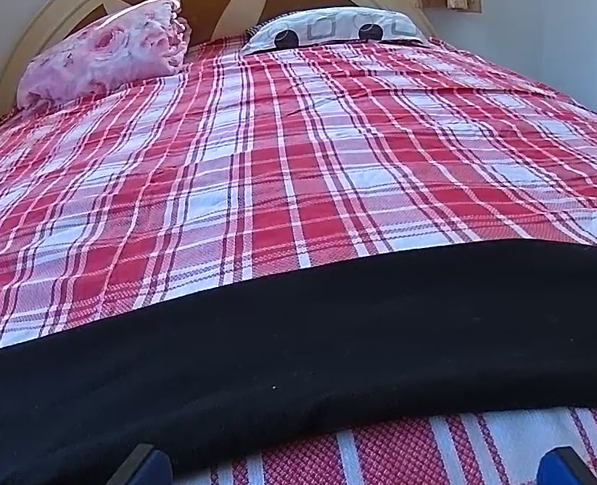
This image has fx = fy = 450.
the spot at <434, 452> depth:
167 millimetres
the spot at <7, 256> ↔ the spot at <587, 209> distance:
592 millimetres
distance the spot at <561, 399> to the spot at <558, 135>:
537 millimetres
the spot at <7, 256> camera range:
420 millimetres
